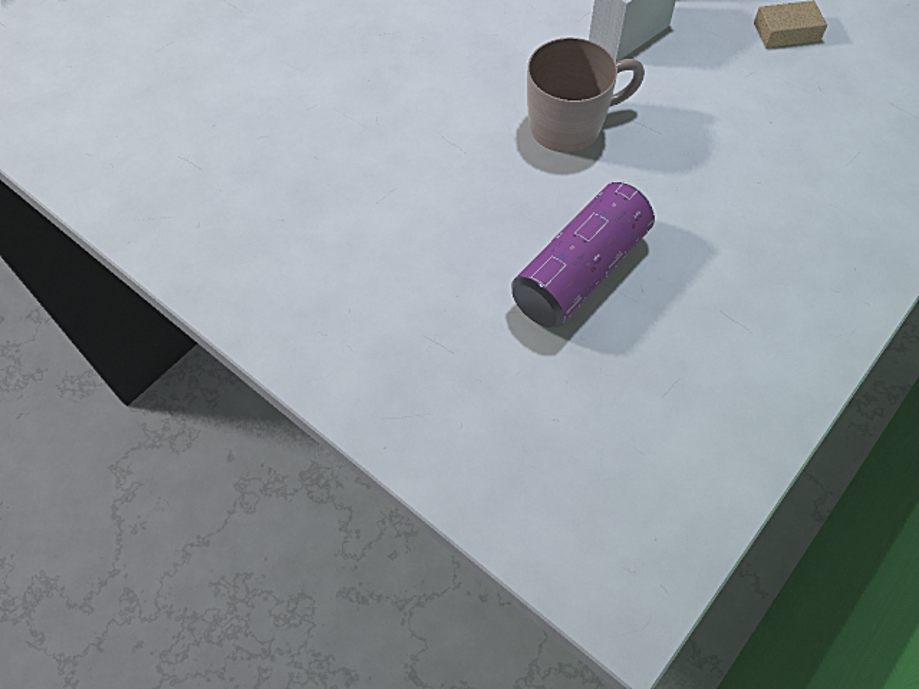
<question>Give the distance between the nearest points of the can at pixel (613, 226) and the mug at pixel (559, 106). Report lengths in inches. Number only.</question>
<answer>2.6</answer>
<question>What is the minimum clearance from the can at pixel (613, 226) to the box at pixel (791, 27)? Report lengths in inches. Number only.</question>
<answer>10.6</answer>
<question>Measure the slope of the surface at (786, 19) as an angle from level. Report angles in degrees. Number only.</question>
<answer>0</answer>
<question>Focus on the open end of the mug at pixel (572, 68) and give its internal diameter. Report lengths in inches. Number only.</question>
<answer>3.0</answer>
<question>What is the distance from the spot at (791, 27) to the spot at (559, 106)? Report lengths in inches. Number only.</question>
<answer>11.1</answer>
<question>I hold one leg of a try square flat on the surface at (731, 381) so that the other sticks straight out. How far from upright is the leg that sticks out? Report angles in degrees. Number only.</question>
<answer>0</answer>
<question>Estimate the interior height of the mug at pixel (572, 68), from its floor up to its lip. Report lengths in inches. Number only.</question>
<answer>2.6</answer>
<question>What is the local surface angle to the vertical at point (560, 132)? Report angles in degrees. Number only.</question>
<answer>6</answer>
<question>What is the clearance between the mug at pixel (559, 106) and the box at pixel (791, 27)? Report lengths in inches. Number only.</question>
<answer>6.2</answer>
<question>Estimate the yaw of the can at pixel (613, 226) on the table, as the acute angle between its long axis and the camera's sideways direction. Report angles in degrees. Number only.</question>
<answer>49</answer>
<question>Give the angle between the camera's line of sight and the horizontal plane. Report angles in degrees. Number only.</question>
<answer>61</answer>
